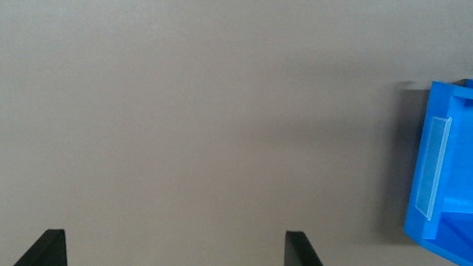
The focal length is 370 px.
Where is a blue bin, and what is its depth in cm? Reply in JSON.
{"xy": [456, 208], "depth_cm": 60.2}
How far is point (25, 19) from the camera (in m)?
0.580
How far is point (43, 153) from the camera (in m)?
0.632
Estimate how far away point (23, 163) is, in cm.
63.9
